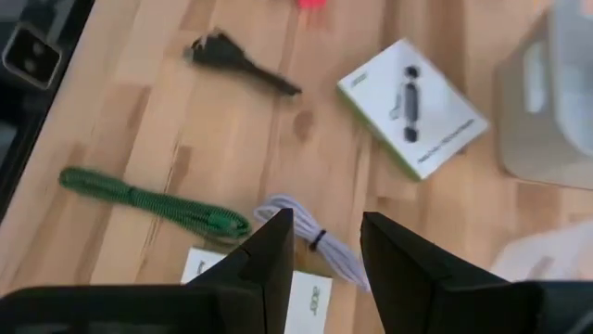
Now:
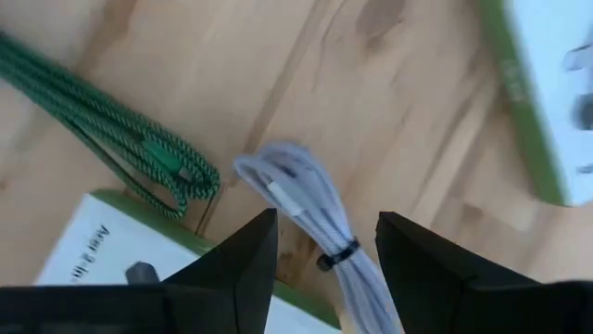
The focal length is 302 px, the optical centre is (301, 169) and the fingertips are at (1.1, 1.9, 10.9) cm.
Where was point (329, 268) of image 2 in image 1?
[315, 248]
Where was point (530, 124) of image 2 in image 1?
[389, 148]
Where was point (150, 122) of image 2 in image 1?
[210, 205]
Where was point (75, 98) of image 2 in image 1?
[174, 205]
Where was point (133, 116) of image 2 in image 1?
[202, 204]
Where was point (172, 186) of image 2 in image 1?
[228, 233]
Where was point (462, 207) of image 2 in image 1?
[376, 199]
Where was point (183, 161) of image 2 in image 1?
[231, 219]
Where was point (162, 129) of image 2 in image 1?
[217, 207]
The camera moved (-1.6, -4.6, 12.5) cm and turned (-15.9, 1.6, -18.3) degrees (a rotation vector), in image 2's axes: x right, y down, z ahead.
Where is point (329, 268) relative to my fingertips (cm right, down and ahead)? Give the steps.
Match in image 1: (315, 248)
Lens distortion: small
Corrected for the turn = (315, 248) rotated by (15.9, -1.6, 18.3) degrees = (295, 163)
Shift in y = 163 − 268 = -105 px
Pixels from centre = 163 − 169 = -6 px
Depth = (focal length × move down − pixels from centre × move ahead) ÷ shift = (302 × (-4.6) − (-6) × 12.5) ÷ (-105) = (-1389.2 − (-75)) ÷ (-105) = -1314.2 ÷ (-105) = 12.5 cm
Right of the camera = (x − centre x) × depth ÷ focal length = (329 − 301) × 12.5 ÷ 302 = 1.2 cm
Down from the camera = (y − centre y) × depth ÷ focal length = (268 − 169) × 12.5 ÷ 302 = 4.1 cm
Offset = (right, down, depth) − fingertips = (1.2, 4.1, 12.5) − (1.1, 1.9, 10.9) = (0.1, 2.2, 1.6) cm
Between the fingers? no
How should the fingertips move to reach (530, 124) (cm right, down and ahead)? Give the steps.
Match in image 1: (389, 148)
Lens distortion: small
Corrected for the turn = (389, 148) rotated by (15.9, -1.6, 18.3) degrees = (400, 91)
Shift in x = 400 − 530 = -130 px
Pixels from centre = 400 − 301 = 99 px
Depth = (focal length × move right − pixels from centre × move ahead) ÷ shift = (302 × (-1.6) − 99 × 12.5) ÷ (-130) = (-483.2 − 1237.5) ÷ (-130) = -1720.7 ÷ (-130) = 13.2 cm
Right of the camera ≈ 10.2 cm
Down from the camera ≈ -2.0 cm
Offset = (right, down, depth) − fingertips = (10.2, -2.0, 13.2) − (1.1, 1.9, 10.9) = (9.1, -3.9, 2.3) cm
Between the fingers? no
